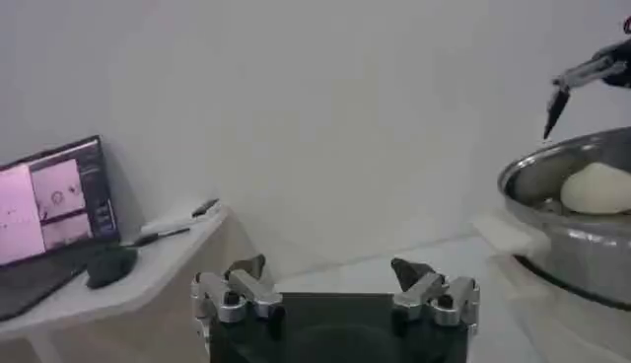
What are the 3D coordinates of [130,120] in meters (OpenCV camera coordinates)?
(-0.431, -0.150, 0.750)

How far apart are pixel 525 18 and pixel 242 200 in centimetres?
67.7

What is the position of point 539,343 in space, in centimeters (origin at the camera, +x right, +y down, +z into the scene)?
(27.0, 19.1, 39.1)

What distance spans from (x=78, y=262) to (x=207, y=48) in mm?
517

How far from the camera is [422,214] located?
71.6 cm

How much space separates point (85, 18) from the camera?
2.319ft

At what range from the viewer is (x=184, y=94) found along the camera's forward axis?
719 mm

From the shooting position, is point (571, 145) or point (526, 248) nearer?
point (526, 248)

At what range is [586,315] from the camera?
11.72 inches

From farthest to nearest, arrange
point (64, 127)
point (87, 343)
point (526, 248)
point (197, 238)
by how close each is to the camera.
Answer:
point (87, 343) → point (64, 127) → point (197, 238) → point (526, 248)

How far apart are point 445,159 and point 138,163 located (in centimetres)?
70.0

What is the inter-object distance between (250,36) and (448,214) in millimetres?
564

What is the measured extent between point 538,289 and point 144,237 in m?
0.691

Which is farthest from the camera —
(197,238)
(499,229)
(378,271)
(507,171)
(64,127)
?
(64,127)

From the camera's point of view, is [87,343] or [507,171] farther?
[87,343]

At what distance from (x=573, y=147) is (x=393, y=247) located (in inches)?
15.63

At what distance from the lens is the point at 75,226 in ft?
2.495

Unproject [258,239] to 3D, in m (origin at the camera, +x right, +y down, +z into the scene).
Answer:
(-0.138, 0.128, 0.780)

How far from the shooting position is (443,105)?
2.147ft

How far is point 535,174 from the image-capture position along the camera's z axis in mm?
440

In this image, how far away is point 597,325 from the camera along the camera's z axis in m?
0.293

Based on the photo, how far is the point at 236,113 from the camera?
0.714 m

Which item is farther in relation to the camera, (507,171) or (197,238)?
(197,238)
